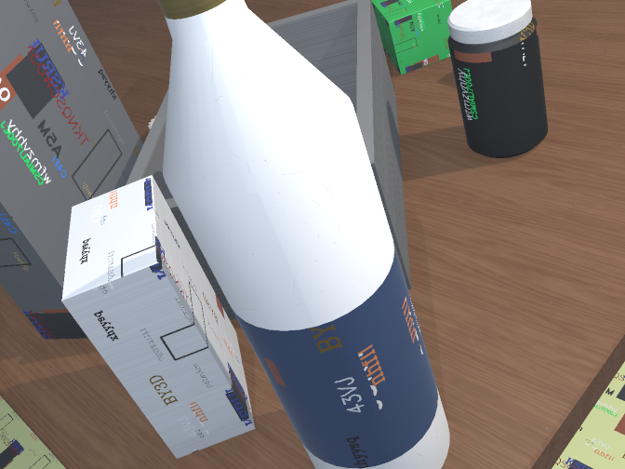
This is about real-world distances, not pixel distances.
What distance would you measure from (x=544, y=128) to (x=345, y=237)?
38.5 cm

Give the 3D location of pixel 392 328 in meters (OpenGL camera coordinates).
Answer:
(0.039, -0.046, -0.338)

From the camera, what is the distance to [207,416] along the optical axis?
45.8 centimetres

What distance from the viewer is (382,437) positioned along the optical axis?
0.369 m

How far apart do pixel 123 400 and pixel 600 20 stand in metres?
0.626

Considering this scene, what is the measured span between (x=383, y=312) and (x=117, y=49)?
3.239 feet

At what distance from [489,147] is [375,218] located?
0.340 m

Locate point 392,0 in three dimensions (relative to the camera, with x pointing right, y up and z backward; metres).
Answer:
(0.093, 0.270, -0.803)

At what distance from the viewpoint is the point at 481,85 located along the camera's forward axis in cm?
57.8

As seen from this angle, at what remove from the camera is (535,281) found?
504 millimetres

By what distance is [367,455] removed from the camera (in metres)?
0.376

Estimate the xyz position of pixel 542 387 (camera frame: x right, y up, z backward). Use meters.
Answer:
(0.143, -0.095, -0.436)

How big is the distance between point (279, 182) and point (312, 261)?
0.137 ft

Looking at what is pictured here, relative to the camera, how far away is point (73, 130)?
59.0 cm

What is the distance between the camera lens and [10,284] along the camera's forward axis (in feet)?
1.886

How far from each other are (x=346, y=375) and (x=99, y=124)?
0.394 meters

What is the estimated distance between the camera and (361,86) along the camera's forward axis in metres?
0.550

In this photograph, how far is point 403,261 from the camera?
51.8 centimetres
